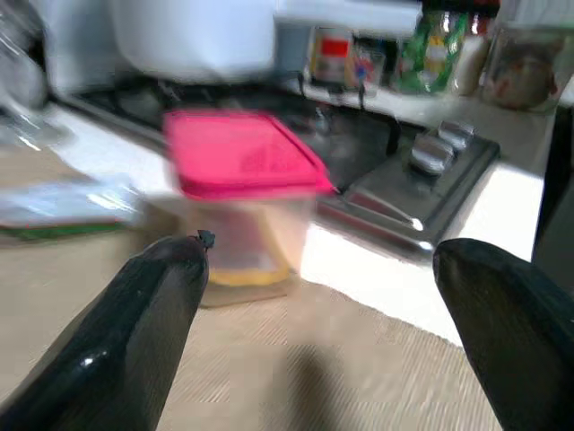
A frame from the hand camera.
Does the spot at pixel x=34, y=127 fall at a range of less than 49 cm from the camera? (yes/no)

Yes

Identify whichever of the spot at pixel x=322, y=330 and the spot at pixel x=193, y=374 lies farther from the camera.

spot at pixel x=322, y=330

delta depth the spot at pixel x=36, y=229 vs the spot at pixel x=428, y=361? Give it in cm. Just the number.

3.7

Give me the depth of the spot at pixel x=481, y=320. Give it in cm. Just the number.

8.0

Camera-to-spot at pixel x=40, y=110 range? Give it in cm. Just the number.

38.1

I'd like to know the distance between the spot at pixel x=481, y=320 and the spot at pixel x=193, y=374. Give it in cm. Just the number.

10.5

